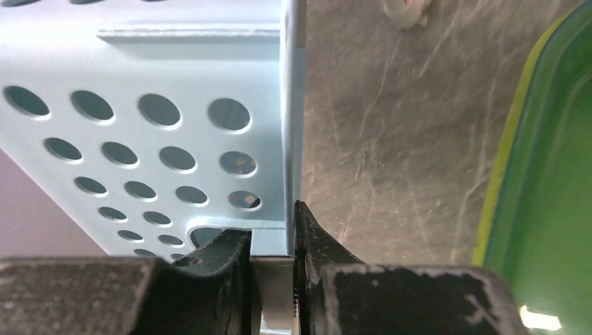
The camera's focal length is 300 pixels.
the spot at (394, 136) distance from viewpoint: 37.9 cm.
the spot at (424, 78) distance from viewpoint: 36.3 cm.
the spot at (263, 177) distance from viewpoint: 10.1 cm.
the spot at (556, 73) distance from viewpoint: 22.8 cm.
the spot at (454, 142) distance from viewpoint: 34.2 cm.
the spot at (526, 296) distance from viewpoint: 29.9 cm.
